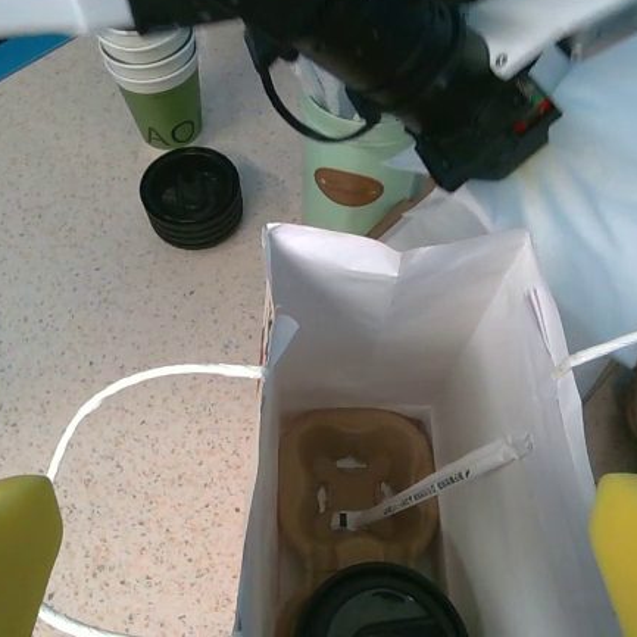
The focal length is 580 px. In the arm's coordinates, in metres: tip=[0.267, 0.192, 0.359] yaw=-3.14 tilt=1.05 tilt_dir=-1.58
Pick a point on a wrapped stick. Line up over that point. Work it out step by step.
Wrapped stick: pixel (439, 487)
Going straight down, the gripper lands at: (314, 615)
Gap right in the image ≈ 0.065 m
Gap up in the image ≈ 0.059 m
Image right, in the arm's axes = (cos(yaw), sin(yaw)) = (cos(-3.14), sin(-3.14)) = (-1.000, -0.002)
Image up, in the arm's axes = (-sin(yaw), cos(yaw)) = (0.002, -1.000)
Move = gap right · image right + gap up · image up = 0.065 · (-1.000, -0.002) + 0.059 · (0.002, -1.000) = (-0.065, -0.059) m
New position = tip + move = (0.267, 0.192) + (-0.065, -0.059) = (0.202, 0.133) m
Distance to move = √((-0.065)² + (-0.059)²) = 0.088 m
Lined up to begin with (within 0.02 m)? 0.088 ≥ 0.02, so no
